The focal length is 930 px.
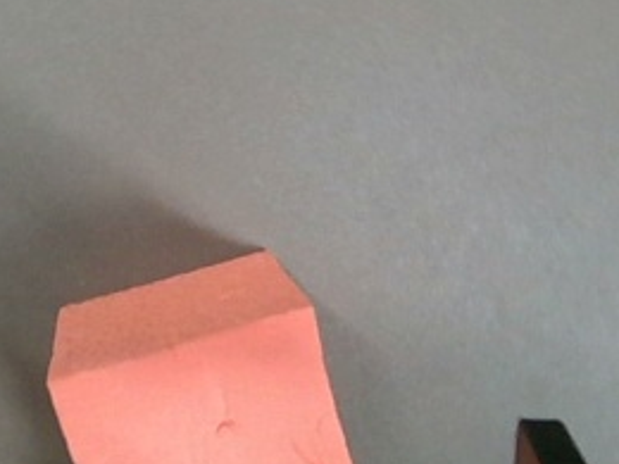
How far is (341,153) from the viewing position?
257 mm

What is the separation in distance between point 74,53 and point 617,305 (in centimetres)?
17.4

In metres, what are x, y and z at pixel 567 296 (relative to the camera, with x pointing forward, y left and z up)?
(0.278, -0.077, -0.018)

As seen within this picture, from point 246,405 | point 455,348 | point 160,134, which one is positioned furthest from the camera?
point 455,348

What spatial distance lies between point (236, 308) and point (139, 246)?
51 millimetres

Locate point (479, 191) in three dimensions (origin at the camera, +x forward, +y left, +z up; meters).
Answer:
(0.267, -0.049, 0.012)

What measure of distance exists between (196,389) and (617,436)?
15.1cm

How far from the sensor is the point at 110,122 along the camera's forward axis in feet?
0.80

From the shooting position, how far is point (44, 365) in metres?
0.25

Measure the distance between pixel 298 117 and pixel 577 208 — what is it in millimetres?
88

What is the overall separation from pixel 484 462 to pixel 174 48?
15.0 centimetres

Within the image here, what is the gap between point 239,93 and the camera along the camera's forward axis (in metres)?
0.25

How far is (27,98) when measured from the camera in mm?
239

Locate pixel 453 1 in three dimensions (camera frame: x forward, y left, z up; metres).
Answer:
(0.257, -0.041, 0.066)

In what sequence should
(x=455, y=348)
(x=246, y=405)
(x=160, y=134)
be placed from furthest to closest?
(x=455, y=348), (x=160, y=134), (x=246, y=405)

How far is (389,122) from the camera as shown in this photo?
259 millimetres

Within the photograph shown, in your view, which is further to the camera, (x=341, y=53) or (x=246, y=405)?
(x=341, y=53)

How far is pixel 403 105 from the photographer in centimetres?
25.9

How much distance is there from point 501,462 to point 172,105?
0.14m

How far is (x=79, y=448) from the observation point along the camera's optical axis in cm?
19.3

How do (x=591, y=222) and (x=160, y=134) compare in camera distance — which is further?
(x=591, y=222)

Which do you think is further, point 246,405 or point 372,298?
point 372,298

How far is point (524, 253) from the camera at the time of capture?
0.27m
